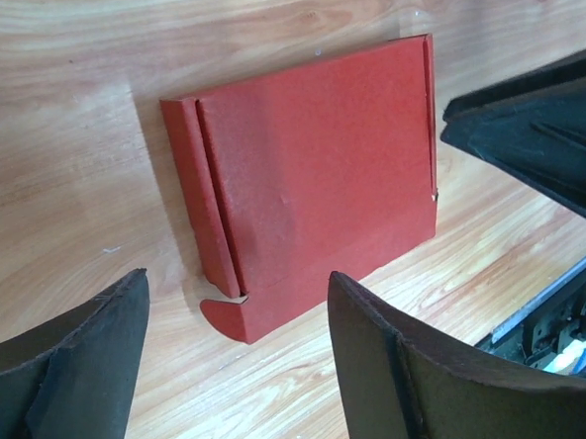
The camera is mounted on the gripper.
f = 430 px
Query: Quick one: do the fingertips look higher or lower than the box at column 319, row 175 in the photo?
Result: lower
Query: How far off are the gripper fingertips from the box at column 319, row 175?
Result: 0.060 meters
